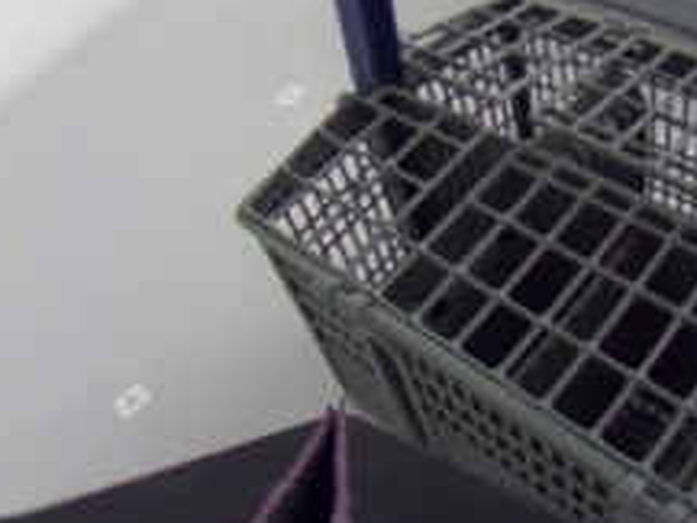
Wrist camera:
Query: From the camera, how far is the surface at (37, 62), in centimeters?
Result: The depth is 63 cm.
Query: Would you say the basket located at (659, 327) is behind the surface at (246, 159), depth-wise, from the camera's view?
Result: nope
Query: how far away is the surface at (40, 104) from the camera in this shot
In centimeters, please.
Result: It's 58 cm away.
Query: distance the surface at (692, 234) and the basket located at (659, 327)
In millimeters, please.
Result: Just about 29 mm.
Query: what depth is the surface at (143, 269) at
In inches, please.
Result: About 16 in.
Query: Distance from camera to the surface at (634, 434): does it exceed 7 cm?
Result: yep
